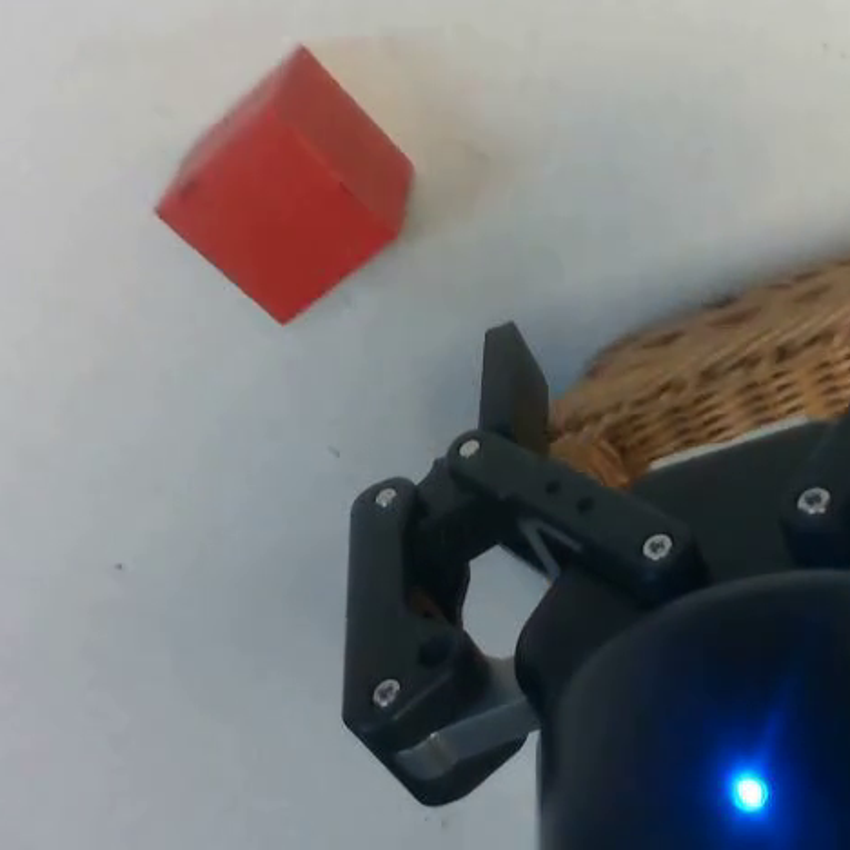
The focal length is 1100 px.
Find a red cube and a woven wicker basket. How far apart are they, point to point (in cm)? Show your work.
Red cube: at (291, 191), depth ≈ 30.8 cm
Woven wicker basket: at (787, 349), depth ≈ 32.7 cm
Offset in the image plane ≈ 14.8 cm
Depth offset = 32.7 - 30.8 = 1.9 cm
Total distance = sqrt(offset in the image plane^2 + depth offset^2) = sqrt(14.8^2 + 1.9^2) = 14.9 cm
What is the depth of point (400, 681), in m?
0.149
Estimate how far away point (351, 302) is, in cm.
38.7
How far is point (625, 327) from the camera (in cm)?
39.6
